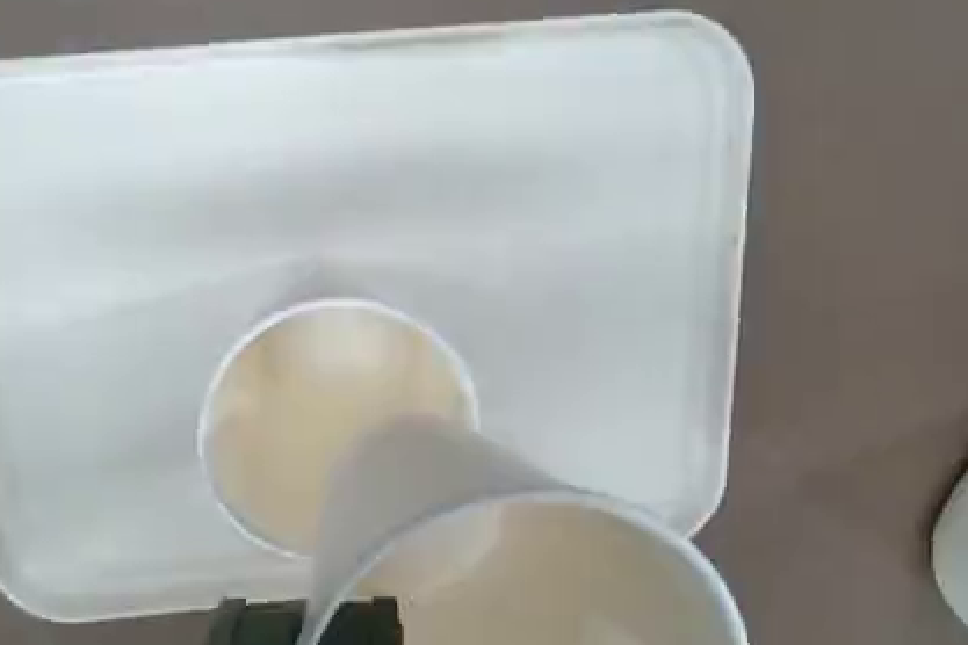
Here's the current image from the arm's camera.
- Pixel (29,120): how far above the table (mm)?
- 0 mm
